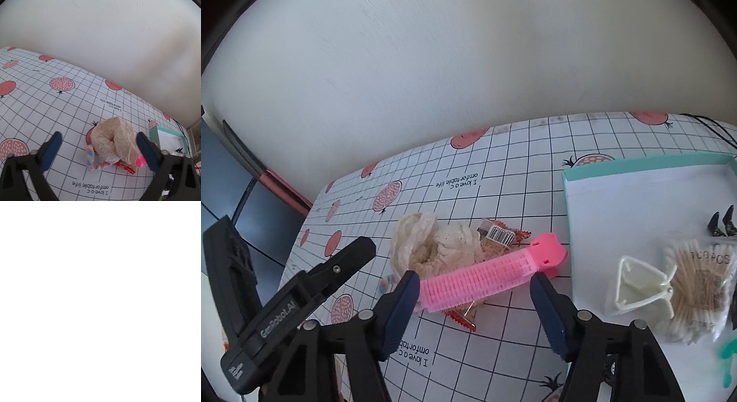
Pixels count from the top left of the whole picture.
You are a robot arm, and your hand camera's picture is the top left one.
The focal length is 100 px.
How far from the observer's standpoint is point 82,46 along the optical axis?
33.6cm

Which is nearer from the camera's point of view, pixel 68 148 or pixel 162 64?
pixel 68 148

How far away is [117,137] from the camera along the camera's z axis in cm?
13.9

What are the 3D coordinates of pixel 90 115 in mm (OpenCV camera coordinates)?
(-23, 34, 214)

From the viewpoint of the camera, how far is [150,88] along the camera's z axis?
383 mm

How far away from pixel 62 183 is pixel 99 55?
40.1cm

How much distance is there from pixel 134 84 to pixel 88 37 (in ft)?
0.894

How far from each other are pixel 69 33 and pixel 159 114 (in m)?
0.500

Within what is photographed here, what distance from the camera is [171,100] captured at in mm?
383

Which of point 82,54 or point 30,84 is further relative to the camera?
point 82,54

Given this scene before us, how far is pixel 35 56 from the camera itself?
29.1cm

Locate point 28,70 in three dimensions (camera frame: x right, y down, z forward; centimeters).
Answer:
(-22.8, -10.0, 23.1)

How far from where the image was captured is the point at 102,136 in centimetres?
15.8

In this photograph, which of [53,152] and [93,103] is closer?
[53,152]

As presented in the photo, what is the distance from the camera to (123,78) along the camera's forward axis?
15.18 inches

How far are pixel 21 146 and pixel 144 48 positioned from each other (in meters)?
0.445

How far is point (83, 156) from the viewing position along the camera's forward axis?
0.147 m
